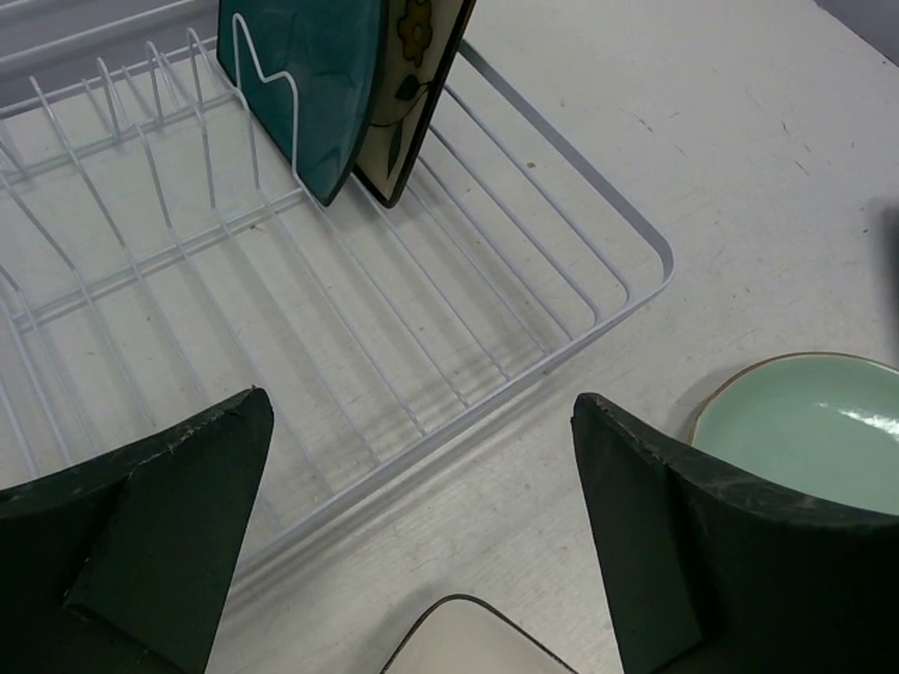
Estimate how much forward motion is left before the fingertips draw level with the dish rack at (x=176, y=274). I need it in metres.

0.171m.

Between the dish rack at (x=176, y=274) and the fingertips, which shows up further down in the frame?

The fingertips.

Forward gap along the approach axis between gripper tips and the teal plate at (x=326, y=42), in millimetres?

230mm.

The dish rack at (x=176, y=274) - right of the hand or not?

No.

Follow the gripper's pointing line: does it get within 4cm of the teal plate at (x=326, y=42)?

No.

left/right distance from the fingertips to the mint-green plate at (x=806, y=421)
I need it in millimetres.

243mm right.

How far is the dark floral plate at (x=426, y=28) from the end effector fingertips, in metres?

0.234m.

